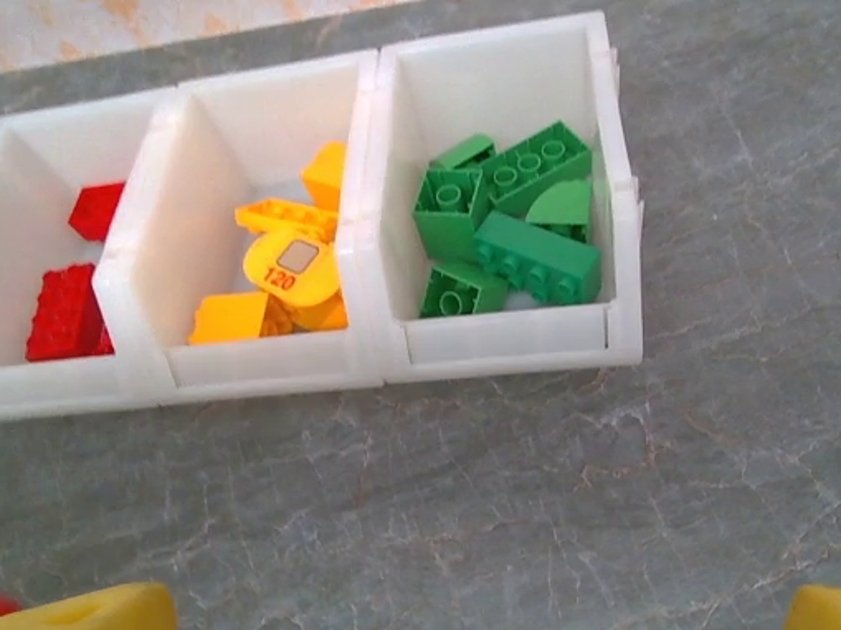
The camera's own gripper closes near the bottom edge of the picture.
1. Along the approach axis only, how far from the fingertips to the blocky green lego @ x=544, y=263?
239 millimetres
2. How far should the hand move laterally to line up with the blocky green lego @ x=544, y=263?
31 millimetres to the right
